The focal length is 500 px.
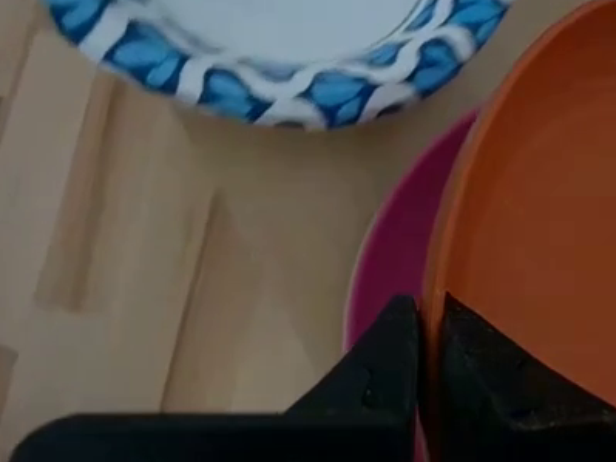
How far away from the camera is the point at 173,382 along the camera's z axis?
0.355m

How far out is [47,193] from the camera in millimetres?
353

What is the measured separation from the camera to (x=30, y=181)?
35.2cm

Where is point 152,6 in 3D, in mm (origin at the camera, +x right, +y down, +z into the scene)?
(-54, -78, 184)

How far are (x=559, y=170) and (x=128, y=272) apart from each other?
29.4 cm

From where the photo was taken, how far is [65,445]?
0.121ft

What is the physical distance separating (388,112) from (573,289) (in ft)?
0.273

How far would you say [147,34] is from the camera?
162 millimetres

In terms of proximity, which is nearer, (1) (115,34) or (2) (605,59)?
(2) (605,59)

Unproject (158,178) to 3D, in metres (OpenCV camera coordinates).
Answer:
(-0.100, -0.036, 0.358)

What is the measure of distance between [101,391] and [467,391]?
0.334 m

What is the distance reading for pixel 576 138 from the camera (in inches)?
5.46

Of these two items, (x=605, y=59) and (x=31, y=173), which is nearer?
(x=605, y=59)

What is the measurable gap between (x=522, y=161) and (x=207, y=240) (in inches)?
10.33

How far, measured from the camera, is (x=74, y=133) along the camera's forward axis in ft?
1.163

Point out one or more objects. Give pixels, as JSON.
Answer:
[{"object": "magenta plate", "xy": [389, 252]}]

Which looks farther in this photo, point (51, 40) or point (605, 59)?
point (51, 40)

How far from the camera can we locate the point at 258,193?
14.27 inches
